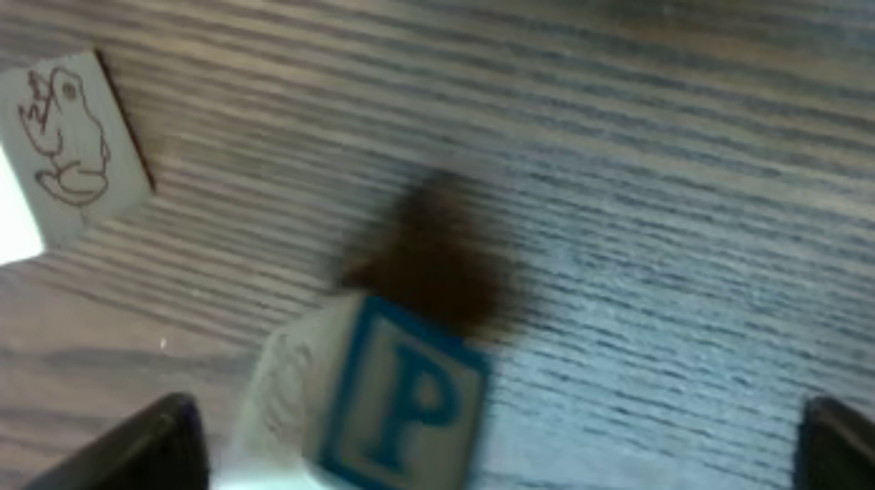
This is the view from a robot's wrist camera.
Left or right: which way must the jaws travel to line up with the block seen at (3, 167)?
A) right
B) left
B
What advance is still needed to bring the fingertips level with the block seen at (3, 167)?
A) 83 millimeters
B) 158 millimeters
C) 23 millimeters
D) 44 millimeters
D
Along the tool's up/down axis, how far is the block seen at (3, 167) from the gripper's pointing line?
14 millimeters up
